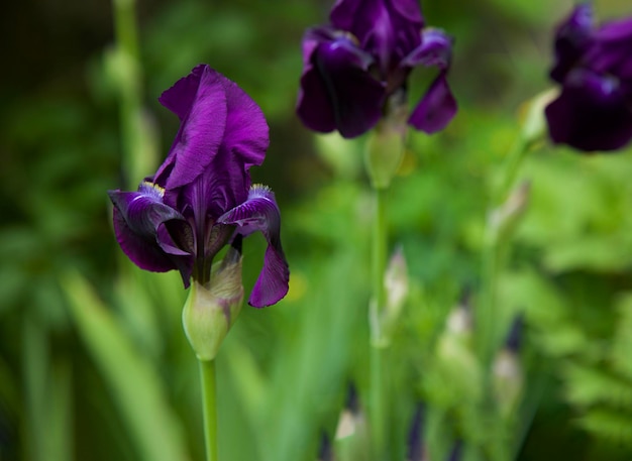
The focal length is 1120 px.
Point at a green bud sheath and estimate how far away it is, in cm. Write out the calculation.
Position in the image: (213, 307)
Edge pixels: (196, 354), (234, 251)
Apparent size = sqrt((234 - 196)**2 + (354 - 251)**2) = 110 px
True size ~ 5.3 cm
Depth = focal length * true size / apparent size = 1120 * 5.3 / 110 = 54.0 cm
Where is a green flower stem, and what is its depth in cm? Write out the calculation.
Position in the image: (378, 327)
Edge pixels: (376, 458), (380, 188)
Apparent size = sqrt((380 - 376)**2 + (458 - 188)**2) = 270 px
True size ~ 16.5 cm
Depth = focal length * true size / apparent size = 1120 * 16.5 / 270 = 68.4 cm
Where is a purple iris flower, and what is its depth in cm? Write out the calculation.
Position in the image: (206, 190)
Edge pixels: (200, 282), (212, 71)
Apparent size = sqrt((212 - 200)**2 + (282 - 71)**2) = 211 px
True size ~ 9.9 cm
Depth = focal length * true size / apparent size = 1120 * 9.9 / 211 = 52.5 cm
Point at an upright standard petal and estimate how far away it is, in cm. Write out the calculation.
Position in the image: (194, 126)
Edge pixels: (179, 187), (208, 67)
Apparent size = sqrt((208 - 179)**2 + (187 - 67)**2) = 123 px
True size ~ 5.7 cm
Depth = focal length * true size / apparent size = 1120 * 5.7 / 123 = 51.9 cm
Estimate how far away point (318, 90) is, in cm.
63.5
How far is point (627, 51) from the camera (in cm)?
69.5
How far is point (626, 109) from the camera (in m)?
0.693
